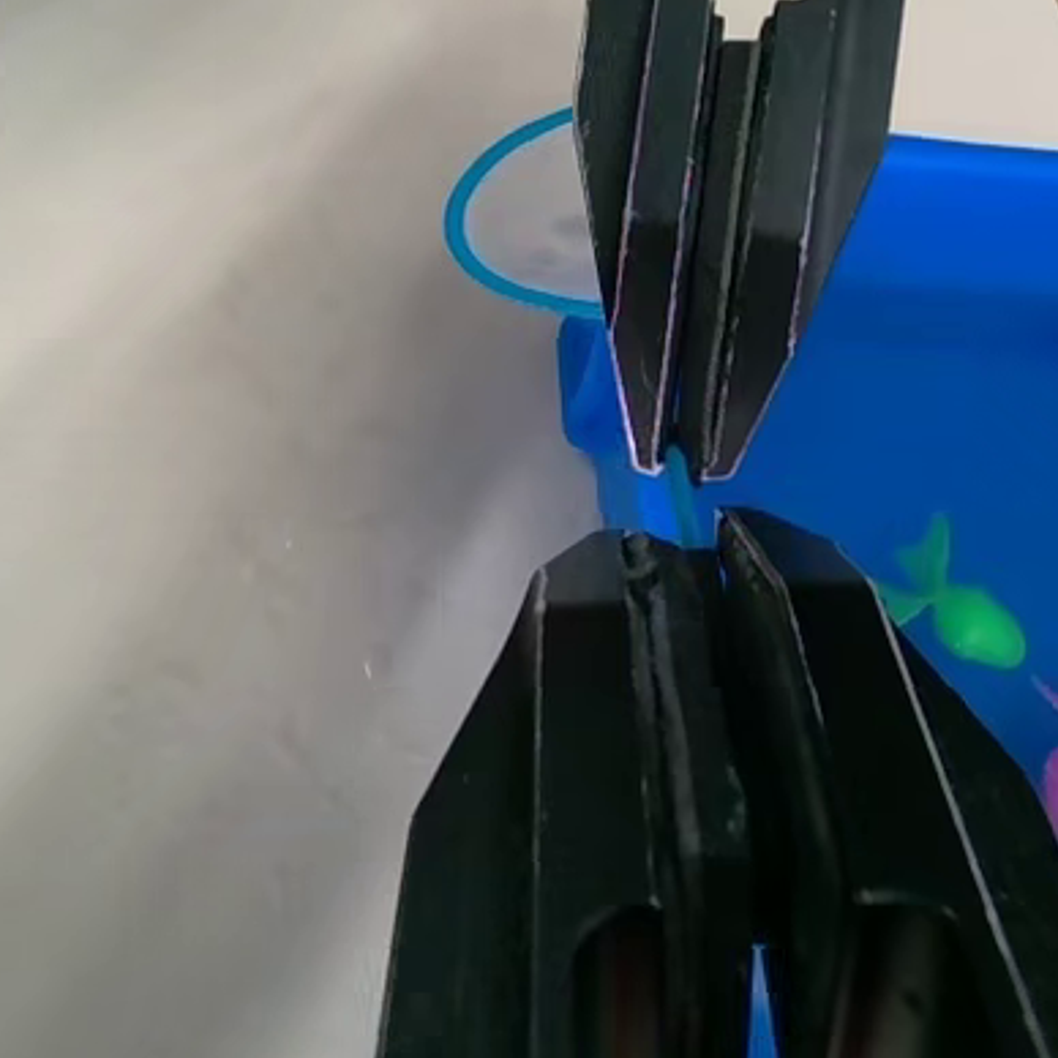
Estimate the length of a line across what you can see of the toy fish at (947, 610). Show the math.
Physical span ≈ 3.2 cm
Opposite edges: (906, 548), (983, 663)
Span in pixels = √((983 - 906)² + (663 - 548)²) = 138 px
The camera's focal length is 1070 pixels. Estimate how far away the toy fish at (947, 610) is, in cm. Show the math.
Depth = focal length · physical span / span in pixels = 1070 · 3.2 / 138 = 24.8 cm
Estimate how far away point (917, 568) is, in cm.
25.3
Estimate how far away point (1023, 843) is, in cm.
6.1
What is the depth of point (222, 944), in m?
0.21
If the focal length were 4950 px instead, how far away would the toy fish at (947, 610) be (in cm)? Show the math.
Depth = focal length · physical span / span in pixels = 4950 · 3.2 / 138 = 114.8 cm
